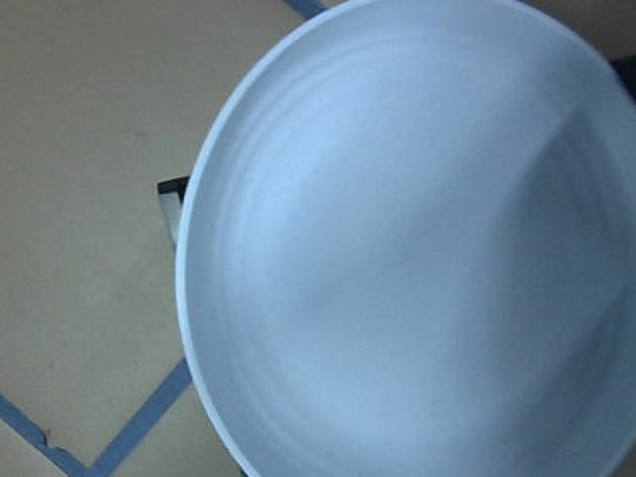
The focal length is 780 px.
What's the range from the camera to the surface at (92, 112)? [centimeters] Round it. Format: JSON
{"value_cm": 34}
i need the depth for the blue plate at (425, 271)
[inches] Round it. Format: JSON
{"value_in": 12}
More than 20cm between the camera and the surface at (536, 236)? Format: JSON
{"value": true}
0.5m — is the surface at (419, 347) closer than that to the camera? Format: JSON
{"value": true}
